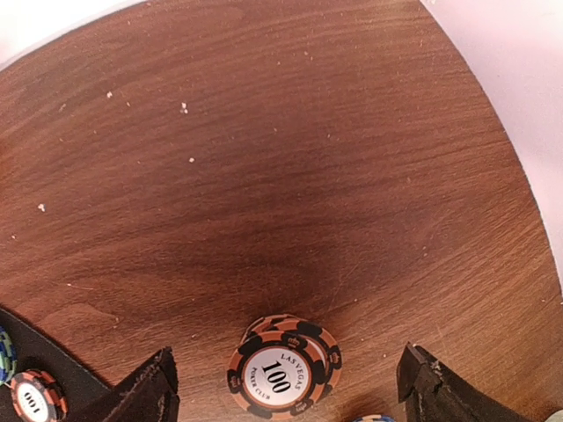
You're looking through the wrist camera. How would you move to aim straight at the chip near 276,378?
The in-plane displacement between the gripper axis and the chip near 276,378 amounts to 0.5 centimeters to the left and 1.7 centimeters down.
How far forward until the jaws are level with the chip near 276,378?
Only counting the approach direction, the chip near 276,378 is forward of the fingertip plane by 0.7 centimeters.
